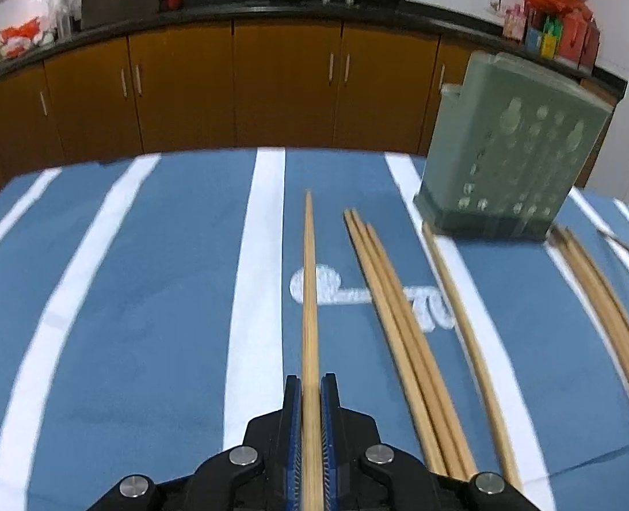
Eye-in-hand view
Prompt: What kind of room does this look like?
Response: A kitchen

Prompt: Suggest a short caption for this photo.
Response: Gripper holding a wooden stick

Prompt: What's the z-distance of the spot at pixel column 396, row 389 from the camera?
Response: 17.1 cm.

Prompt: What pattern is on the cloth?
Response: White stripes on blue

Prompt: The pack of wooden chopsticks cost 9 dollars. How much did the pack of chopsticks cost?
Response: 9 dollars

